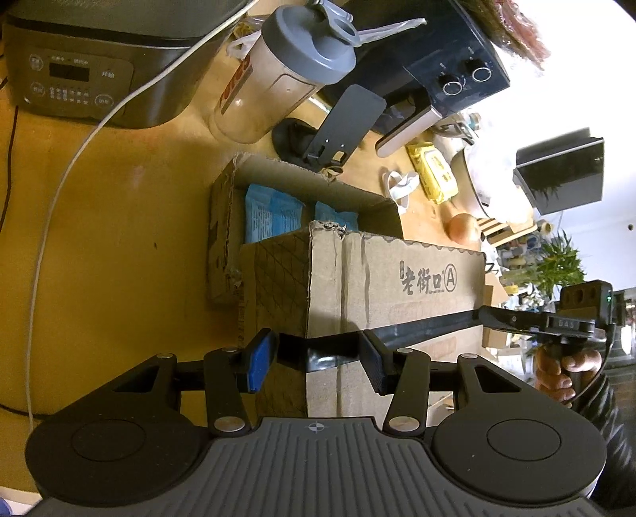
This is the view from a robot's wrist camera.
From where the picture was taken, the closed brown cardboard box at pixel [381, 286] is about 16.2 centimetres away.
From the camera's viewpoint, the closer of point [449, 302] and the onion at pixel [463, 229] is point [449, 302].
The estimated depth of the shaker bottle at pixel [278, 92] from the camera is 23.3 centimetres.
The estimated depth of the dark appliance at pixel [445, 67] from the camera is 32.0 centimetres.
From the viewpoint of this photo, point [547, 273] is 148.5 centimetres away.
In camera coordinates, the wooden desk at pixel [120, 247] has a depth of 23.1 centimetres.
